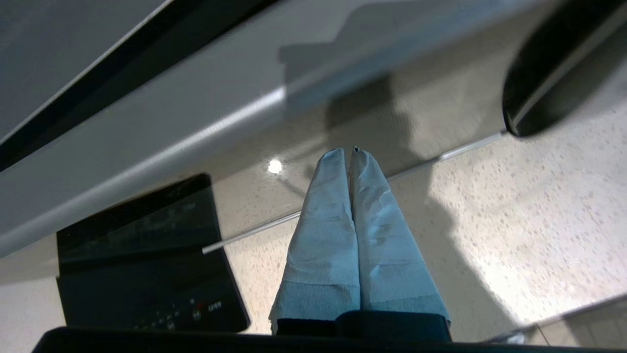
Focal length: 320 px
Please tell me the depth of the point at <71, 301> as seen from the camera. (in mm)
The camera is 504 mm from the point at <71, 301>.
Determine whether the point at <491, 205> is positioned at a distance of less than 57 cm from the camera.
Yes
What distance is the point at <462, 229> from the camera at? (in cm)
The depth is 32.8 cm.
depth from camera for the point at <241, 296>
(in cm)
40.3 cm or so.
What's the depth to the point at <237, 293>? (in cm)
Depth: 40.2 cm.
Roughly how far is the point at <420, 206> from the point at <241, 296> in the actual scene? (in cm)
Close to 25.0 cm.
